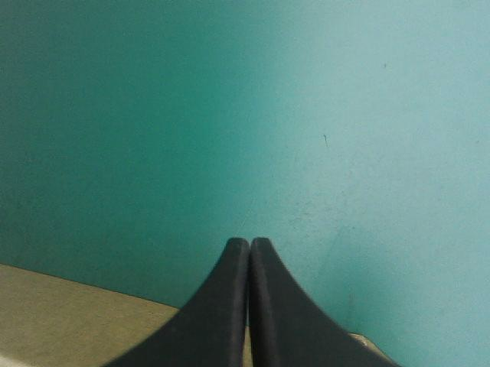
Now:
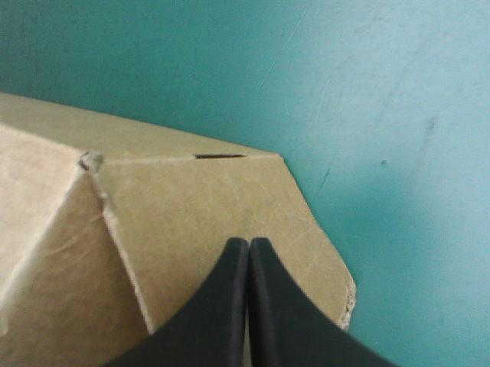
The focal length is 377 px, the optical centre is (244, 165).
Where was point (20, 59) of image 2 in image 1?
[21, 237]
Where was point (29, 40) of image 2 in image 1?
[31, 222]
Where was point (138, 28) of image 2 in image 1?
[126, 216]
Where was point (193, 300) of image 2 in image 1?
on the gripper
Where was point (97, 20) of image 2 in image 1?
[92, 208]
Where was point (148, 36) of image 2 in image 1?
[135, 223]
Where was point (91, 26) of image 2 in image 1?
[87, 213]
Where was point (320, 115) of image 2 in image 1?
hidden
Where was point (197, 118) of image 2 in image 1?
[173, 292]
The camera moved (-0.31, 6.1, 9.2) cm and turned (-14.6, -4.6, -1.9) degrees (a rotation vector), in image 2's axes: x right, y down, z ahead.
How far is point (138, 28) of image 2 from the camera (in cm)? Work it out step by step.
Same point in image 1: (126, 216)
Lens distortion: small
Without the rotation = (126, 216) rotated by (14.6, 4.6, 1.9) degrees = (159, 116)
Parallax in y = 116 − 28 = 88 px
Pixels from centre = 116 − 165 = -49 px
Depth = (focal length × move down − pixels from centre × move ahead) ÷ parallax = (377 × 6.1 − (-49) × 9.2) ÷ 88 = (2299.7 − (-450.8)) ÷ 88 = 2750.5 ÷ 88 = 31.3 cm
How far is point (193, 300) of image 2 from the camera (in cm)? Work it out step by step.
Same point in image 1: it moves with the camera, so can't triangulate
Depth by eye ≈ 8.2 cm
